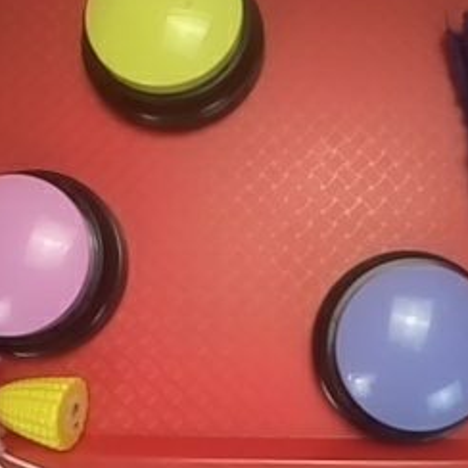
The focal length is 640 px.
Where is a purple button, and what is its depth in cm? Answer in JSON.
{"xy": [413, 342], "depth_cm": 26.0}
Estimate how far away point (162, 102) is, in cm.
27.9
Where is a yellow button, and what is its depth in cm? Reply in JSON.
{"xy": [169, 23], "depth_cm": 26.6}
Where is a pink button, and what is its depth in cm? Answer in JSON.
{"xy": [18, 256], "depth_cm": 26.3}
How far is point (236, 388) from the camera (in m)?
0.290
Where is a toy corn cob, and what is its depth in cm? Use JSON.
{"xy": [41, 411], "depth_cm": 26.7}
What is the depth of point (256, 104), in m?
0.298
